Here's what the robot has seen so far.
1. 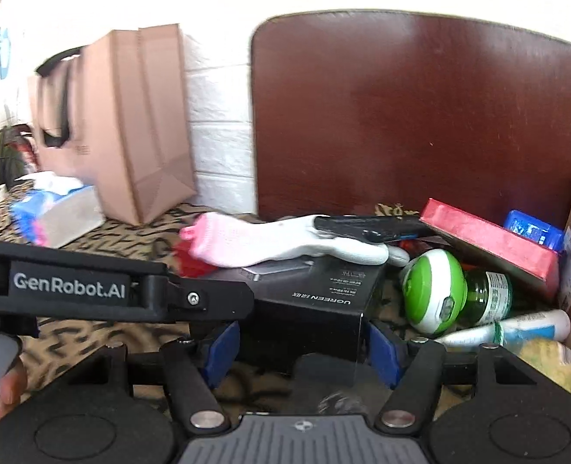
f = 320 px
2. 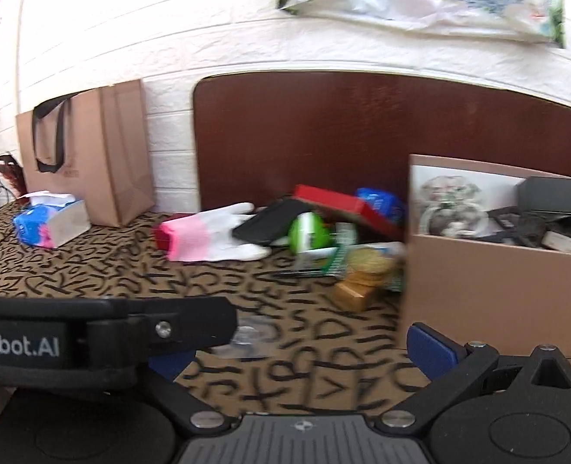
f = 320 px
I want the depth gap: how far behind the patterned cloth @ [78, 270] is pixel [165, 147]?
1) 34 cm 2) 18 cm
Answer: 2)
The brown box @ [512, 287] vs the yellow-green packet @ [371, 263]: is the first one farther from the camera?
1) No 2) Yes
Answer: 1)
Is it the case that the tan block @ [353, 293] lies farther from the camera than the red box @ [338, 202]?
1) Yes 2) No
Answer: 2)
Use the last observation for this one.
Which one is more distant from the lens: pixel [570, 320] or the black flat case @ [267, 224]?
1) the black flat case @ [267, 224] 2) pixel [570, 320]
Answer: 1)
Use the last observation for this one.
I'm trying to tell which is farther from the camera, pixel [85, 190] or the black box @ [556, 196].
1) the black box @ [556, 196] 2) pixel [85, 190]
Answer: 2)
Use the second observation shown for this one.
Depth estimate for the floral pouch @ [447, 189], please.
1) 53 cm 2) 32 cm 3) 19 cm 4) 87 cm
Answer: 2)
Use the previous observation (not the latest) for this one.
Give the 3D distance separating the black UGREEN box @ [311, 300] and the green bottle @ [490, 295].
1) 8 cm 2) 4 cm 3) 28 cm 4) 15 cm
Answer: 4)
